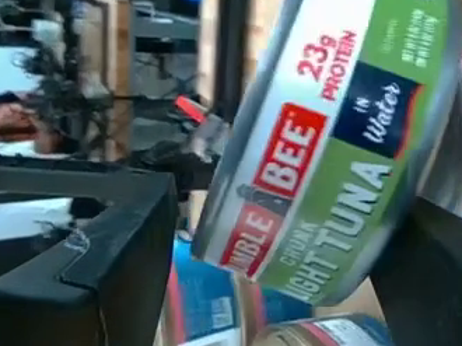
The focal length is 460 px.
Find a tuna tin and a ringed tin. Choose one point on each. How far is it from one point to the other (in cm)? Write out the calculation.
Tuna tin: at (340, 345), depth ≈ 17.9 cm
Ringed tin: at (322, 170), depth ≈ 7.6 cm
Difference across the image ≈ 8.6 cm
Depth difference = 17.9 − 7.6 = 10.3 cm
Total distance = √(difference across the image² + depth difference²) = √(8.6² + 10.3²) = 13.4 cm
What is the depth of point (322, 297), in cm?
9.2
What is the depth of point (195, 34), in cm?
178.2
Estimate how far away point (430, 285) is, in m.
0.075
